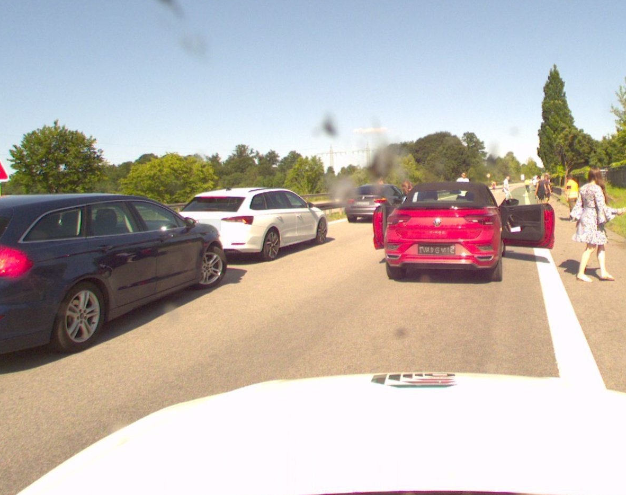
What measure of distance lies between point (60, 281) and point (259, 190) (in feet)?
19.4

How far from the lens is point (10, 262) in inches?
189

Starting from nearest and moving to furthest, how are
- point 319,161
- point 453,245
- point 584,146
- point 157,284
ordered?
point 157,284, point 453,245, point 584,146, point 319,161

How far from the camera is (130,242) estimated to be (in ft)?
20.5

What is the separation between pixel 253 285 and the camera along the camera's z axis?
8218 millimetres

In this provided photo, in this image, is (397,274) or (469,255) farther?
(397,274)

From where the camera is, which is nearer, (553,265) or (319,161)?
(553,265)

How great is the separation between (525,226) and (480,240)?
91.4 inches

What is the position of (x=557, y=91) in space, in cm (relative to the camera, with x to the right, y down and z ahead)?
(2974, -1836, 5654)

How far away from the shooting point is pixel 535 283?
7150 mm

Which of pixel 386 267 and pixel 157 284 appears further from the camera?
pixel 386 267

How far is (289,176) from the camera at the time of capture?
78.4 meters

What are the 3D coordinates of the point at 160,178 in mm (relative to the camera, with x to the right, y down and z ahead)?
(-12997, -6218, 48131)

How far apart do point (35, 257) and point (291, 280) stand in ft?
13.2

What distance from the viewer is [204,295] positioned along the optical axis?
766cm

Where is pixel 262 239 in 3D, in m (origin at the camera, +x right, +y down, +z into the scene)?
(-0.89, -0.18, 10.43)

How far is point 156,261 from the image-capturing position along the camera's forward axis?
21.8ft

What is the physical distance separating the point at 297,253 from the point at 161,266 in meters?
5.13

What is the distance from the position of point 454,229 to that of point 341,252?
441cm

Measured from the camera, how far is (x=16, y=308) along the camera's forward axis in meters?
4.82

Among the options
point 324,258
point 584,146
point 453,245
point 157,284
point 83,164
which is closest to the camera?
point 157,284

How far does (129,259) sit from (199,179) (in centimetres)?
4419

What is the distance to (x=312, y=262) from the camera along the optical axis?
10.1 m
